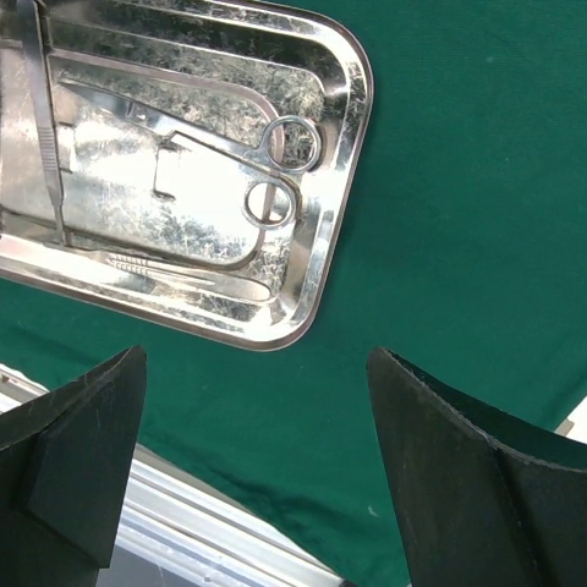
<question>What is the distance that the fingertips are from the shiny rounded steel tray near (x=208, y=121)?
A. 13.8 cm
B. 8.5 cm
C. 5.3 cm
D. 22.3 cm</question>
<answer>A</answer>
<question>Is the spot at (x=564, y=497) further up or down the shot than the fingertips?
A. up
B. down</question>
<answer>B</answer>
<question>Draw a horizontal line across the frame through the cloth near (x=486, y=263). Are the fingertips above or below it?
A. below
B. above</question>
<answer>A</answer>
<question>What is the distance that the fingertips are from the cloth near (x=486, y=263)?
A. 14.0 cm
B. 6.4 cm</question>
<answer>A</answer>
